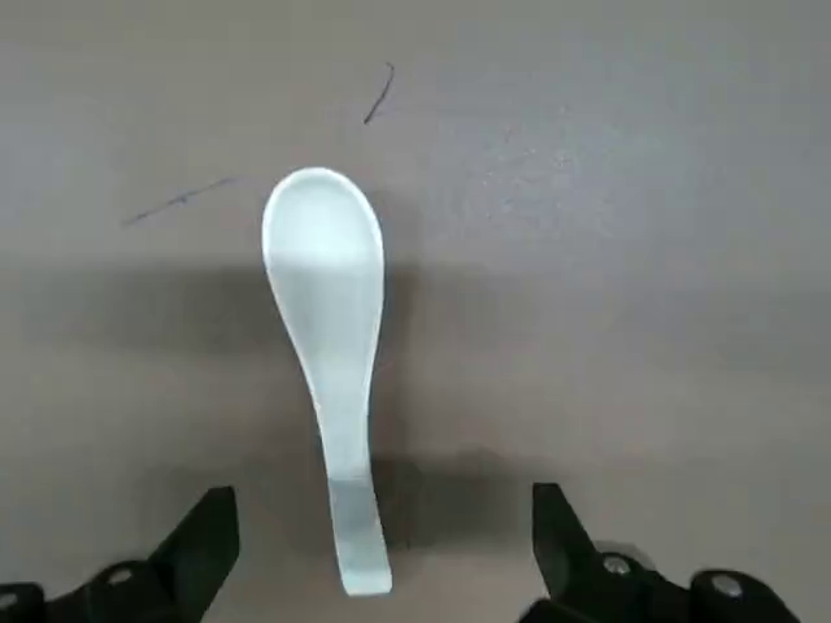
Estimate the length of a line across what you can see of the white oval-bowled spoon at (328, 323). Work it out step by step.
Physical span ≈ 14.0 cm
Edge pixels: (315, 167), (351, 594)
Span in the image = sqrt((351 - 315)^2 + (594 - 167)^2) = 429 px
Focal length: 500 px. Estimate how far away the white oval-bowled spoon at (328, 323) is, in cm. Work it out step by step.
Distance = focal length * physical span / span in the image = 500 * 14.0 / 429 = 16.3 cm
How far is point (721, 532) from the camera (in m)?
0.178
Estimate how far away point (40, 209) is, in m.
0.167
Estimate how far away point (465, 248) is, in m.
0.166
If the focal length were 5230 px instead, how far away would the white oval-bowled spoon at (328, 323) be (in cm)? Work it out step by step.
Distance = focal length * physical span / span in the image = 5230 * 14.0 / 429 = 170.7 cm
